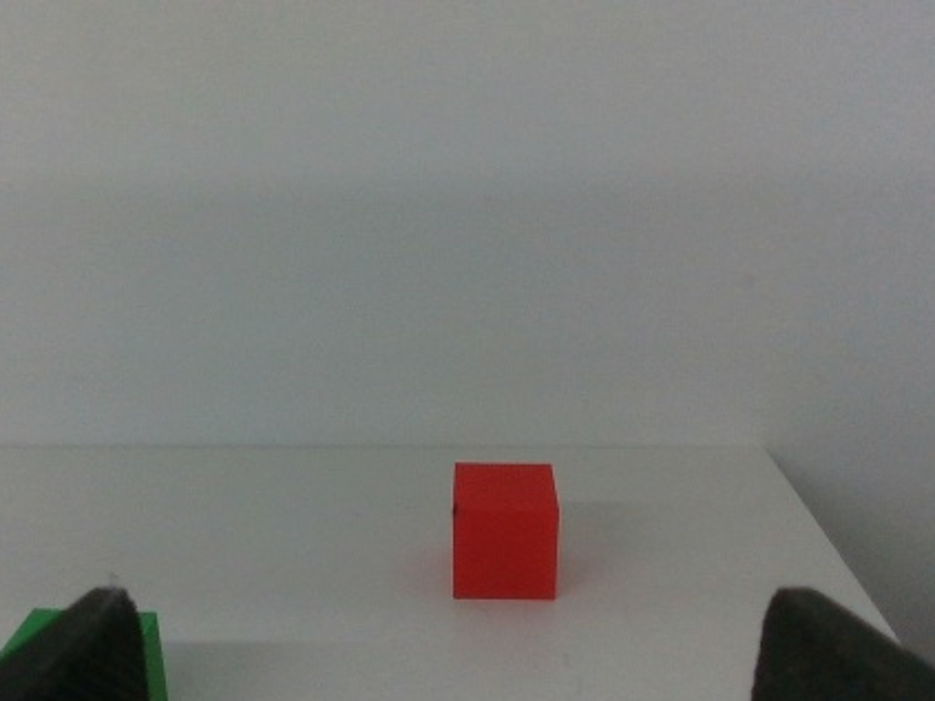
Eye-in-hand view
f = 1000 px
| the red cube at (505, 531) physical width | 50mm. |
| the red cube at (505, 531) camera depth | 467mm. |
